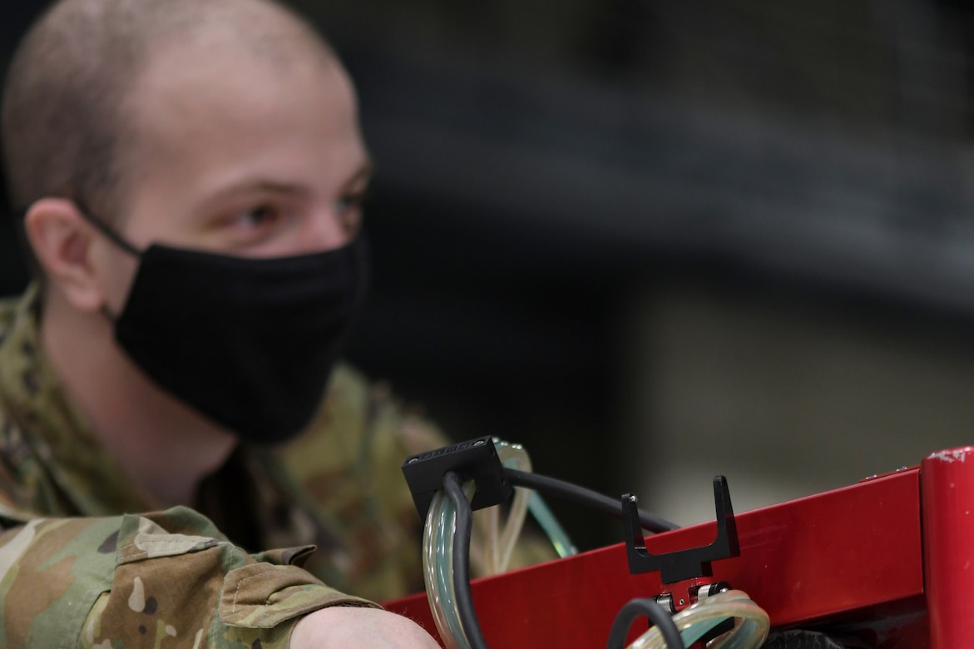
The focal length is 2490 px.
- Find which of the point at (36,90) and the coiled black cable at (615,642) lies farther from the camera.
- The point at (36,90)
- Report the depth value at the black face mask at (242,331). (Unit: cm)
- 148.5 cm
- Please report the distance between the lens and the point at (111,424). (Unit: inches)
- 61.3 in
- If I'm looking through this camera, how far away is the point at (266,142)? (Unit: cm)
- 146.8 cm
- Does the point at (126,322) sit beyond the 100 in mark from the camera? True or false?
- False
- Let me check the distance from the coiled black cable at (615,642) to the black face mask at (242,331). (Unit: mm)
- 569 mm
